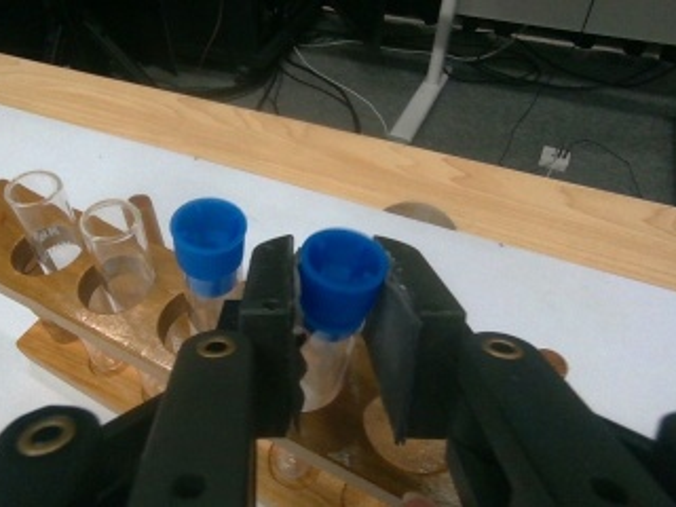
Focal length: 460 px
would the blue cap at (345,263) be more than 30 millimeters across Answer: no
